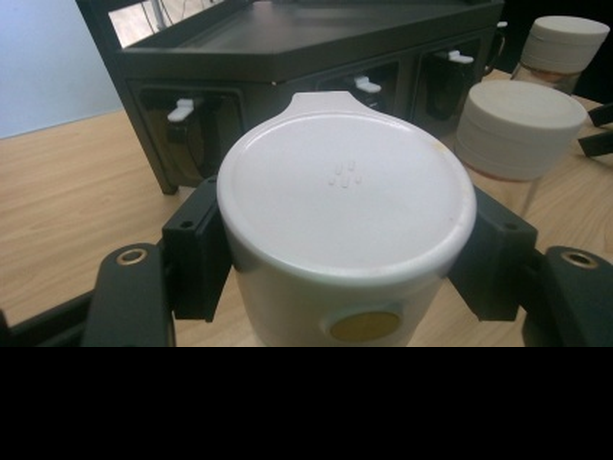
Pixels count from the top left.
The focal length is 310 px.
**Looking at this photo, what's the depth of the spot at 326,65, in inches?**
About 9.1 in

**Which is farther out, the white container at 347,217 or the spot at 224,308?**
The spot at 224,308

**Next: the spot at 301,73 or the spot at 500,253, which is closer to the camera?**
The spot at 500,253

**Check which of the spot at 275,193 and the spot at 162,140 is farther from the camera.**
The spot at 162,140

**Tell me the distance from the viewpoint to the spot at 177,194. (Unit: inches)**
About 12.6 in

